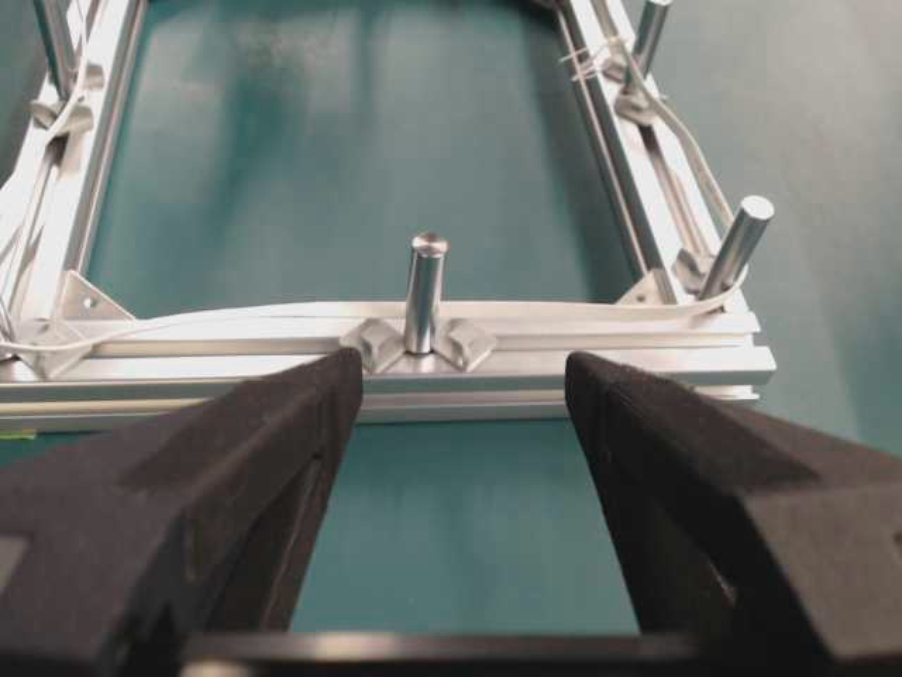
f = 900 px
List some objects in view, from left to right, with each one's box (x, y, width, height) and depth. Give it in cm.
- aluminum frame: [0, 0, 775, 432]; 39.5 cm
- white cable: [0, 35, 747, 319]; 34.0 cm
- white cable: [0, 1, 89, 236]; 40.4 cm
- silver metal peg: [34, 0, 44, 100]; 37.5 cm
- silver metal peg: [404, 233, 44, 121]; 29.1 cm
- silver metal peg: [623, 0, 48, 96]; 42.4 cm
- silver metal peg: [699, 196, 76, 103]; 31.6 cm

